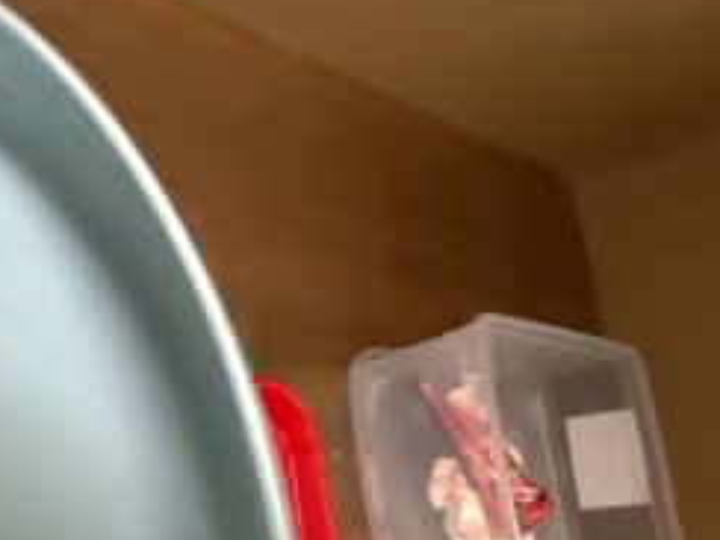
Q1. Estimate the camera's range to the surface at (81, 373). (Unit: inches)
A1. 5.1 inches.

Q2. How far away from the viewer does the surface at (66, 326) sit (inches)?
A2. 5.2 inches.

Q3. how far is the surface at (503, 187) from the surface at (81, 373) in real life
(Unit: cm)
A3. 84.1 centimetres.

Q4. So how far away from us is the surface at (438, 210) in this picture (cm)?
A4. 81.6 centimetres.

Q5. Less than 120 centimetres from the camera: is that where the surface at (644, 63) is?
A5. Yep.

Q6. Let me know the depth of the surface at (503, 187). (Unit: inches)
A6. 37.3 inches.

